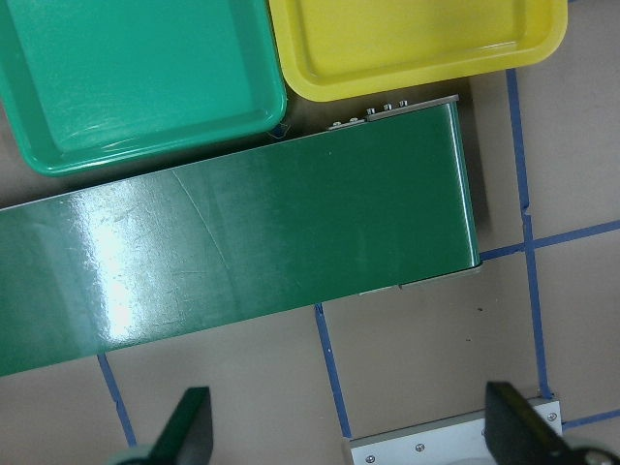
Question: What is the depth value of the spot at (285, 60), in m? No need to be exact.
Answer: Depth: 0.40m.

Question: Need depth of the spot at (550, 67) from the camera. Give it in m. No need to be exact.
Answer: The spot at (550, 67) sits about 0.44m away.

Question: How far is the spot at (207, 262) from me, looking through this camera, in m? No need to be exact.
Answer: The depth is 0.40m.

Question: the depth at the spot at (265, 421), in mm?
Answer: Its depth is about 522mm.

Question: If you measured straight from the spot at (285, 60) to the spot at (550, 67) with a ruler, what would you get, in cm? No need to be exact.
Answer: Close to 26cm.

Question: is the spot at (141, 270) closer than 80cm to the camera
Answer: Yes

